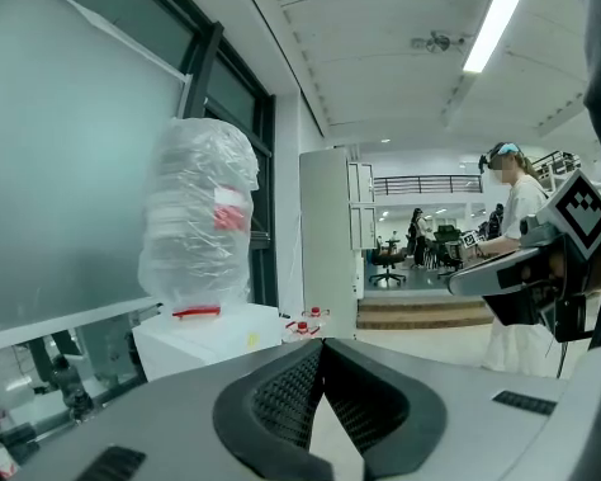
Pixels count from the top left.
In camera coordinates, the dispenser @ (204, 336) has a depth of 0.4 m.
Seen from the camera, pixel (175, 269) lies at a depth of 0.4 m.
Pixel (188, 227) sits 0.4 m from the camera.
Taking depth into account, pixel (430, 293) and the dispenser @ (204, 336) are 3.3 m apart.
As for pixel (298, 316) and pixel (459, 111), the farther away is pixel (459, 111).
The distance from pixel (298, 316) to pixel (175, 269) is 1.4 m.
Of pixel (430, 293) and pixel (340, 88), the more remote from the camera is pixel (430, 293).
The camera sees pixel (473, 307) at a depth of 2.0 m.
